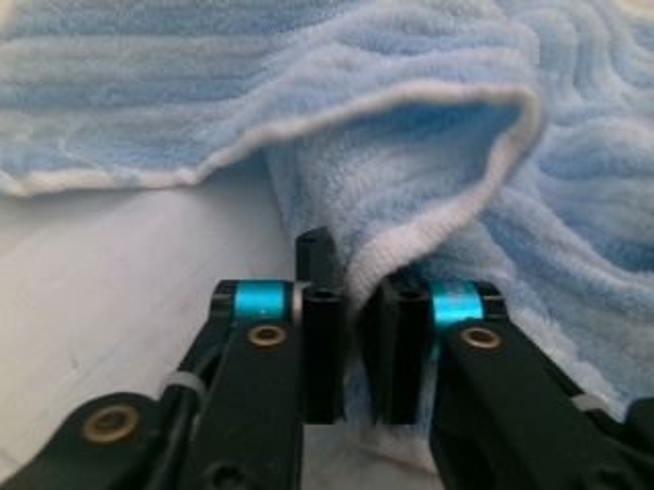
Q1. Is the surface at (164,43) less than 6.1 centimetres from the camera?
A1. No.

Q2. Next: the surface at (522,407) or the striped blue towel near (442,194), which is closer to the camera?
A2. I'd say the surface at (522,407).

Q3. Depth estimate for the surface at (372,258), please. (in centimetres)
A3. Maybe 8.6 centimetres.

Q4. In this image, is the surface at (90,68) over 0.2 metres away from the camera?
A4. No.

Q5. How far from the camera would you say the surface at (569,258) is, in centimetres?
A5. 9.6 centimetres.

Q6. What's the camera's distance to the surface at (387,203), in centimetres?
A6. 8.9 centimetres, roughly.

